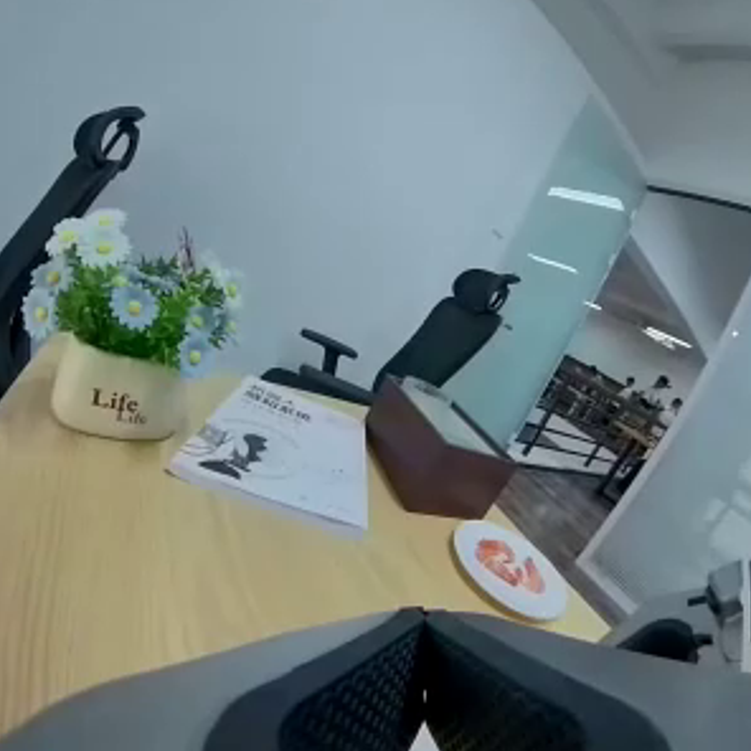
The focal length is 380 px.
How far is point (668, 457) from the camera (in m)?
1.954
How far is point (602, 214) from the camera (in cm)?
215.9
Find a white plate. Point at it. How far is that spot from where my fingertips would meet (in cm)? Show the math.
Where the fingertips would meet: pixel (450, 600), depth ≈ 11.0 cm
White plate: pixel (544, 607), depth ≈ 38.8 cm
Forward = object depth − fingertip depth = 38.8 − 11.0 = 27.8 cm
Right of the fingertips ≈ 12.4 cm
Down from the fingertips ≈ 14.9 cm
Distance = √(forward² + right² + down²) = √(27.8² + 12.4² + 14.9²) = 33.9 cm
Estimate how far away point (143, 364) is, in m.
0.282
